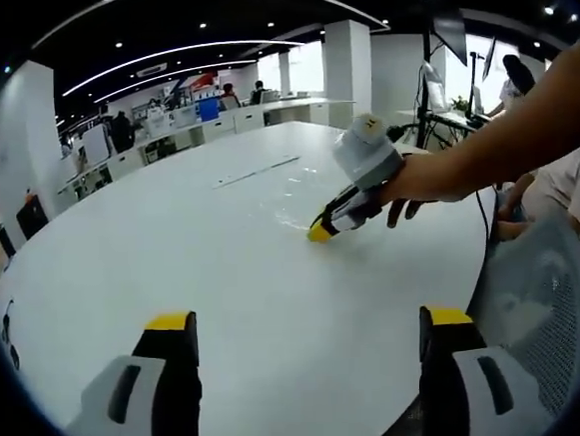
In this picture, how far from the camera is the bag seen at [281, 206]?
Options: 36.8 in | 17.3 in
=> 17.3 in
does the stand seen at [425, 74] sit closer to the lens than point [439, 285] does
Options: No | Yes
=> No
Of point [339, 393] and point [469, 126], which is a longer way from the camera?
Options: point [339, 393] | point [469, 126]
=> point [469, 126]
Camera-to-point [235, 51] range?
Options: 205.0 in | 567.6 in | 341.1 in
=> 205.0 in
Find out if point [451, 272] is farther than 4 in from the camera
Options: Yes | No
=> Yes
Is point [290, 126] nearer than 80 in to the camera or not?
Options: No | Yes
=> Yes
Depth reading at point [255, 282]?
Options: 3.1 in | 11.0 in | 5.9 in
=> 11.0 in
